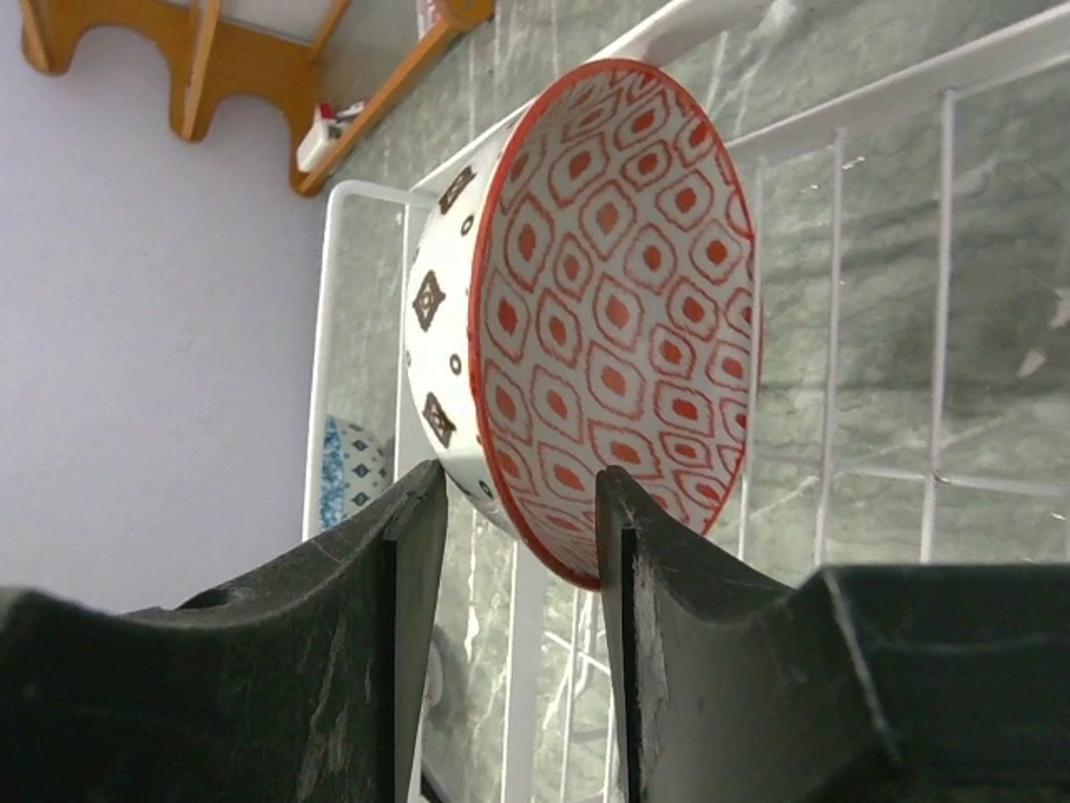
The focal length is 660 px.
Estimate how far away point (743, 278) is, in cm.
18.9
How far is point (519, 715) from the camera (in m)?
0.275
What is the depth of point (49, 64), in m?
0.688
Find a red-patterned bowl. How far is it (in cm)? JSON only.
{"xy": [577, 322], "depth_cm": 18.0}
